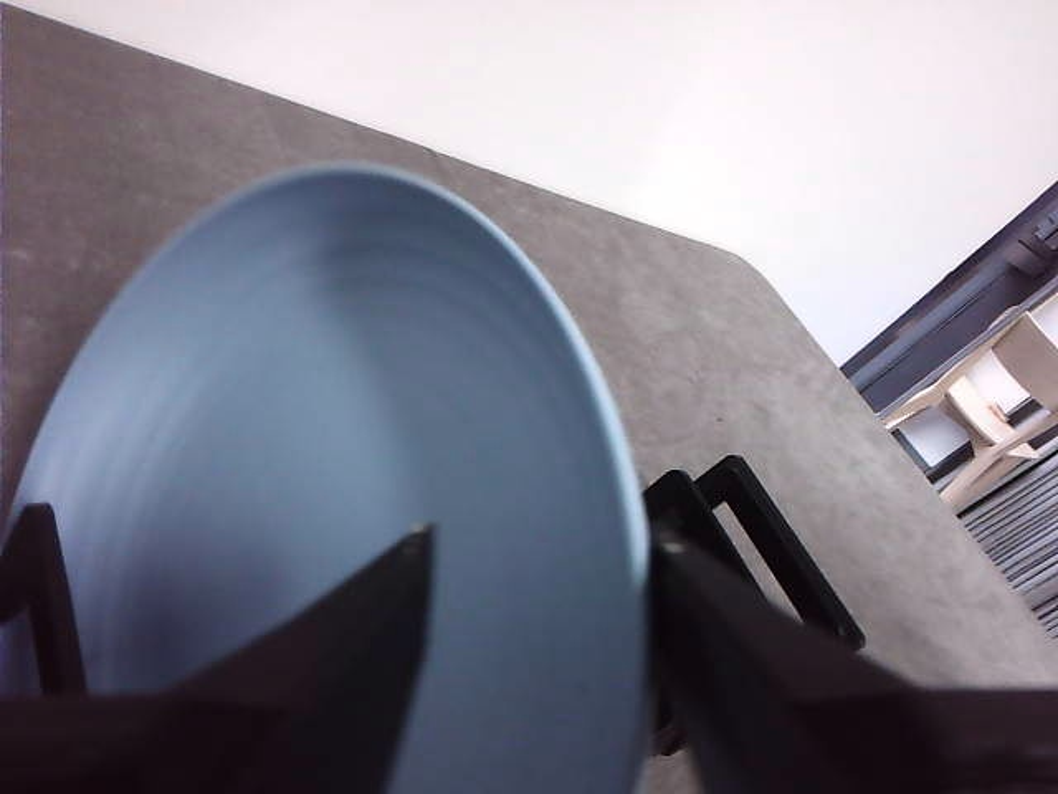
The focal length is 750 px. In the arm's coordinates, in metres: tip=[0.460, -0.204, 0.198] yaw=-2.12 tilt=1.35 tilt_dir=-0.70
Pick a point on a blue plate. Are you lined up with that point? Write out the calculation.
Blue plate: at (333, 498)
Where the gripper would land if it went straight down: below the picture
Offset right in the picture ≈ -0.025 m
Offset up in the picture ≈ 0.056 m
Picture right, in the arm's axes = (cos(yaw), sin(yaw)) = (cos(-2.12), sin(-2.12)) = (-0.522, -0.853)
Picture up, in the arm's axes = (-sin(yaw), cos(yaw)) = (0.853, -0.522)
Move = offset right * picture right + offset up * picture up = -0.025 * (-0.522, -0.853) + 0.056 * (0.853, -0.522) = (0.061, -0.008) m
Target = tip + move = (0.460, -0.204) + (0.061, -0.008) = (0.521, -0.212) m
Distance to move = sqrt(0.061^2 + (-0.008)^2) = 0.062 m
Lined up (within 0.02 m)? 0.062 >= 0.02, so no
